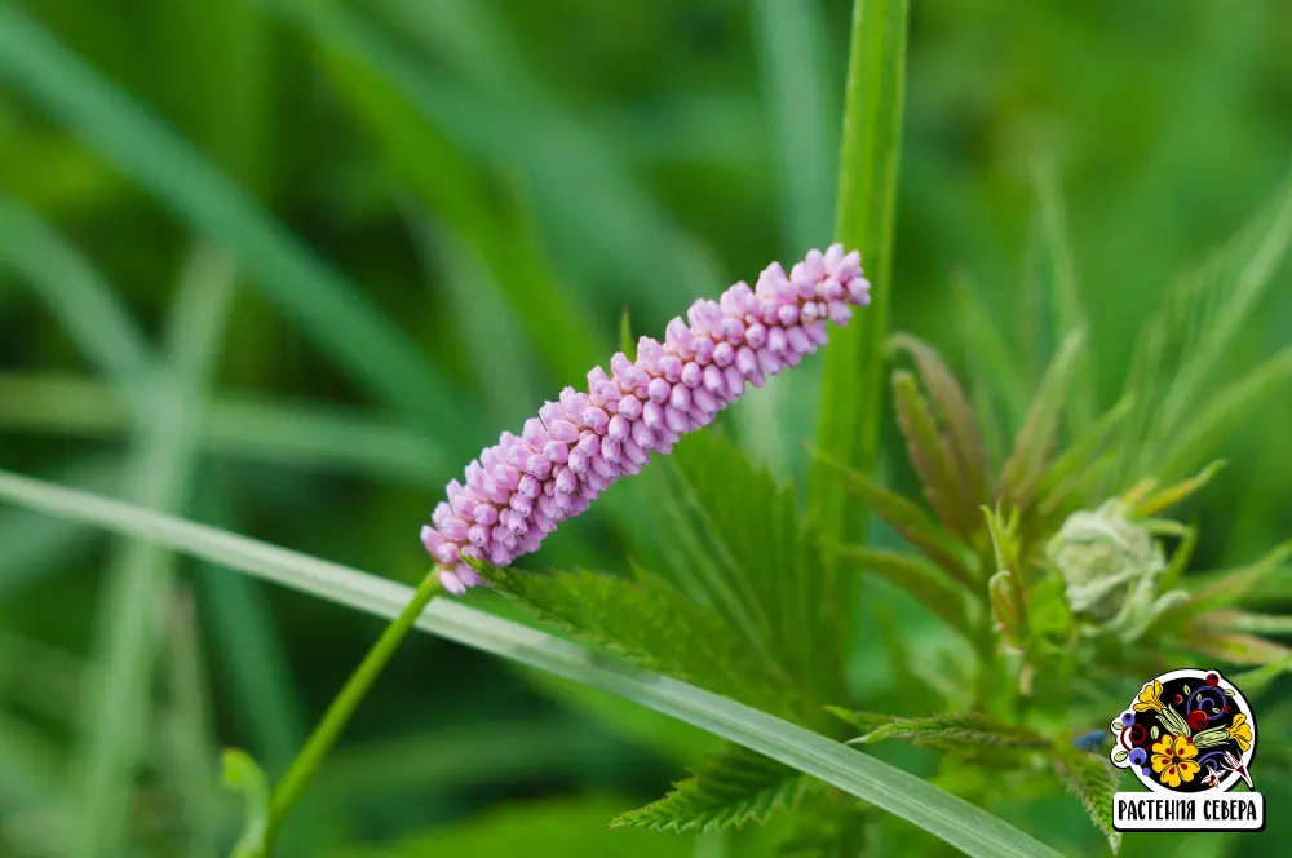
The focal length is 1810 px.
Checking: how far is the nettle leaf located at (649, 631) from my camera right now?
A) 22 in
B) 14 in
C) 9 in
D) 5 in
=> C
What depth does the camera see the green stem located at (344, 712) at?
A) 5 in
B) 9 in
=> B
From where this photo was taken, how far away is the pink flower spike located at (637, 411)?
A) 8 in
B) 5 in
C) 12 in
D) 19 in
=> A
